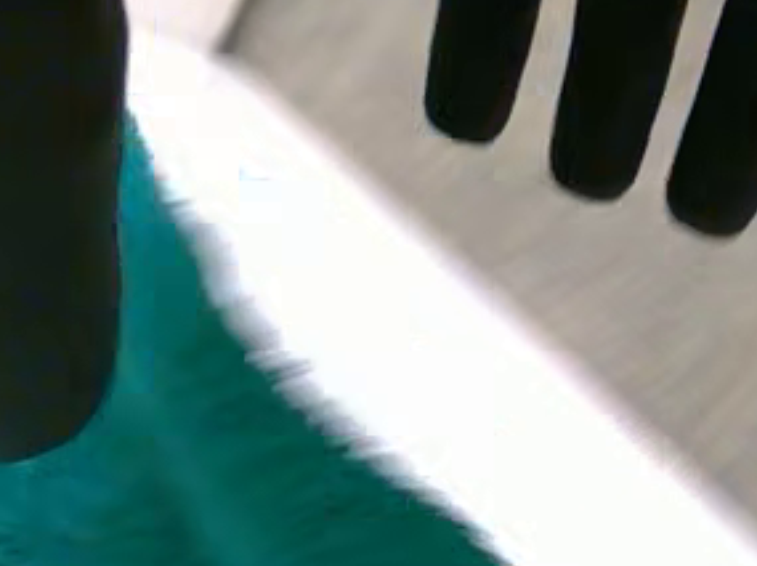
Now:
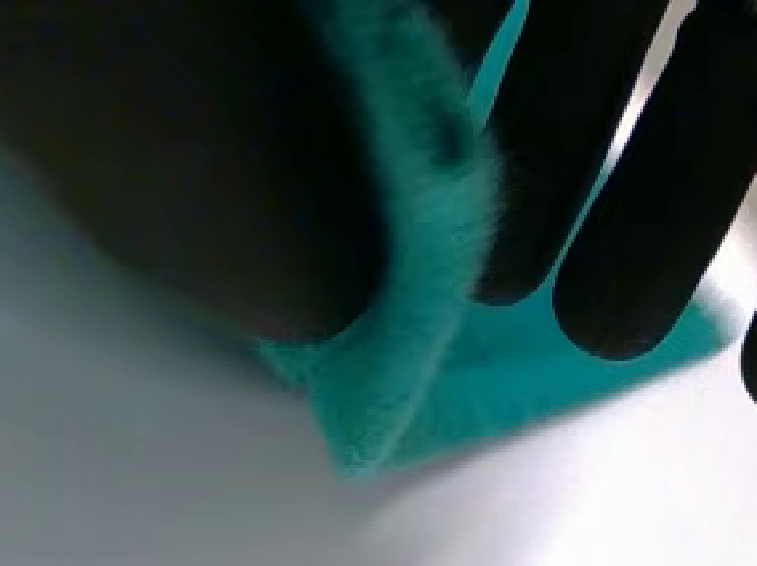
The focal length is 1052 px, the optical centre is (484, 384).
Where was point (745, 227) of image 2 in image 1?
out of view
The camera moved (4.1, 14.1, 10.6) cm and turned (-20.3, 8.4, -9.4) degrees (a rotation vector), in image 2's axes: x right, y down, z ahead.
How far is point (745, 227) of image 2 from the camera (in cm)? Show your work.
In image 1: out of view, so can't triangulate
Estimated depth ≈ 58.3 cm
